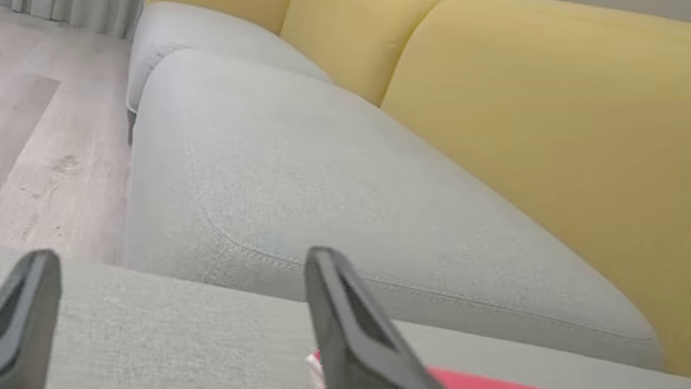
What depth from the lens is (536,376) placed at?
445 mm

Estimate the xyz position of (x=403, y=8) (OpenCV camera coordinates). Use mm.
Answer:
(143, -496, 1769)

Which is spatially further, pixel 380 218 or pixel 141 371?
pixel 380 218

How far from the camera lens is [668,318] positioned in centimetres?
83.3

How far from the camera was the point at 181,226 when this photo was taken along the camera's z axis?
628mm

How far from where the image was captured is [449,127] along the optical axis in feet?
4.57

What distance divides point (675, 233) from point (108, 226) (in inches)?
37.13

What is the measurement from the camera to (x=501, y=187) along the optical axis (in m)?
1.17

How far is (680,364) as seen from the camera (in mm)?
809

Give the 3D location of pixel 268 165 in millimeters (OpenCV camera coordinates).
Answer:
(-91, -34, 746)

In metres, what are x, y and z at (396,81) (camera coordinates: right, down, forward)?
(0.121, -0.286, 1.681)

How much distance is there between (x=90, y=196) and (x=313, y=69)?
0.82 m

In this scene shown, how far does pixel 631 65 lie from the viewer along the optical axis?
3.349 feet

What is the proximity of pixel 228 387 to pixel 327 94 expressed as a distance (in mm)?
1117

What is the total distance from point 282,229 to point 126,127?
56.43 inches

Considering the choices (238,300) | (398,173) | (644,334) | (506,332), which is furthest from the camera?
(398,173)

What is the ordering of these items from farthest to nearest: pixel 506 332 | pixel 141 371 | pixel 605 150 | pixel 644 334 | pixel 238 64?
pixel 238 64 > pixel 605 150 > pixel 644 334 > pixel 506 332 > pixel 141 371

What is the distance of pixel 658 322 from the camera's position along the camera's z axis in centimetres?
84.0

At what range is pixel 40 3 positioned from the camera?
125.67 inches

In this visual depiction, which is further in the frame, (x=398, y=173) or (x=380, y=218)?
(x=398, y=173)

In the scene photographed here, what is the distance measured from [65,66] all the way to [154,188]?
1834mm

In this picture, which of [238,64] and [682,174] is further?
[238,64]

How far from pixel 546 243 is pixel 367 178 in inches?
9.45
